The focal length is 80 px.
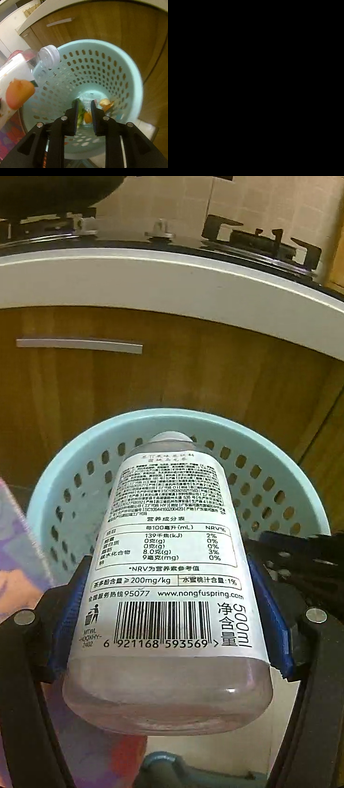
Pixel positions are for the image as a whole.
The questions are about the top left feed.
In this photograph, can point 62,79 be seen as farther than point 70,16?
Yes

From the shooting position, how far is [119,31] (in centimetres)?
13.7

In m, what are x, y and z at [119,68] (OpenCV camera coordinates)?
(0.079, -0.035, 0.164)

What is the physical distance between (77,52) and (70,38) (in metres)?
0.083

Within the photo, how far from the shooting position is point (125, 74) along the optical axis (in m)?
0.141

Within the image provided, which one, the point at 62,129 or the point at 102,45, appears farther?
the point at 102,45

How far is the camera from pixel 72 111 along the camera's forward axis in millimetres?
87

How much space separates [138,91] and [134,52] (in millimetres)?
115

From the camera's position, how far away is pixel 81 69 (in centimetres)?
28.8

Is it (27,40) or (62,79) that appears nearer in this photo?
(62,79)

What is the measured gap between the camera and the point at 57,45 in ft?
1.126

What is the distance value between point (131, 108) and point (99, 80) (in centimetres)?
22.6

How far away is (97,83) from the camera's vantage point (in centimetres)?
33.5

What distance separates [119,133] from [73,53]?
230mm

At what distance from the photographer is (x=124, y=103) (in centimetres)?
13.7

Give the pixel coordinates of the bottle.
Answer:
[12,80]

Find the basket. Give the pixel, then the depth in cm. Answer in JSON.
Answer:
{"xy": [130, 72], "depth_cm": 11.9}

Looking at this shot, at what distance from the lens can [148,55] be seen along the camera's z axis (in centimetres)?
13.2

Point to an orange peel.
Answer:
(88,117)

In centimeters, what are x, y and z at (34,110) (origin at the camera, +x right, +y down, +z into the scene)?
(-13.2, 7.1, 17.5)
